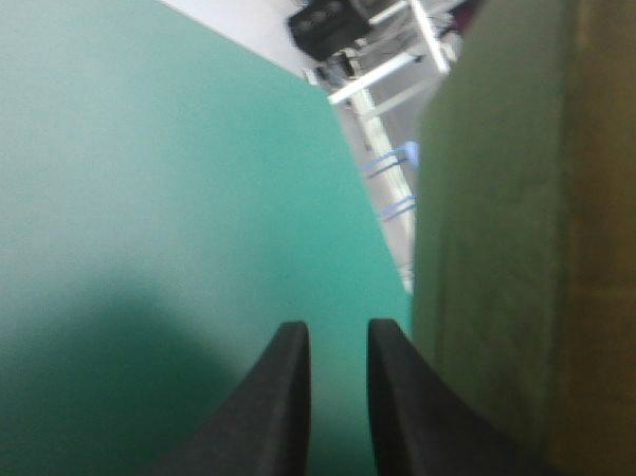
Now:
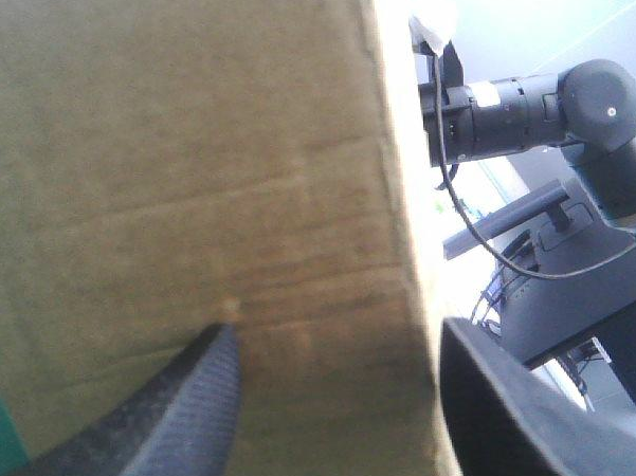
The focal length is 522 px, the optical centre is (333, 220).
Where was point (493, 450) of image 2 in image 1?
on the gripper
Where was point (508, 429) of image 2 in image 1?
on the gripper
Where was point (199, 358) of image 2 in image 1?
on the gripper
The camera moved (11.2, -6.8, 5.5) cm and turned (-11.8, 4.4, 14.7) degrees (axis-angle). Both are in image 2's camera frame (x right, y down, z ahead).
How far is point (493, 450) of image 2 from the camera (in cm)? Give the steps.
In image 1: it moves with the camera, so can't triangulate
Estimated depth ≈ 8.7 cm
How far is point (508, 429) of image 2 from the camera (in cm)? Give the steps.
In image 1: it moves with the camera, so can't triangulate
Estimated depth ≈ 7.9 cm
